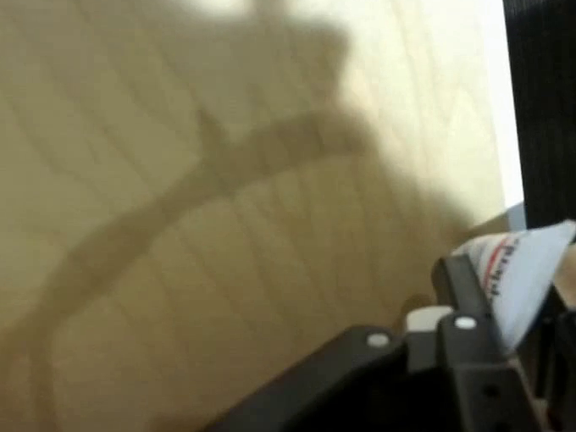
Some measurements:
At what distance from the camera does the pullout table located at [243, 256] appear?
[1] 125 mm [2] 390 mm [3] 71 mm [4] 221 mm
[4] 221 mm
How far from the camera would you say pixel [362, 346] is?
[1] 116 mm [2] 54 mm
[1] 116 mm
Between pixel [535, 35] and the whitish tube located at [524, 276], which is further from where the shot was taken?
[1] pixel [535, 35] [2] the whitish tube located at [524, 276]
[1] pixel [535, 35]
